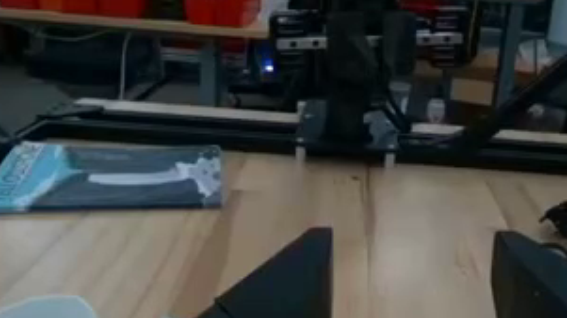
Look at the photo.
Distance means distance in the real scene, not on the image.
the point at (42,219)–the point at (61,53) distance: 266 cm.
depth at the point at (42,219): 58 cm.
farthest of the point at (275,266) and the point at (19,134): The point at (19,134).
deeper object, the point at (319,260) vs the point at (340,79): The point at (340,79).
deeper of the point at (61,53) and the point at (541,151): The point at (61,53).
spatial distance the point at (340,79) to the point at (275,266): 62 cm.
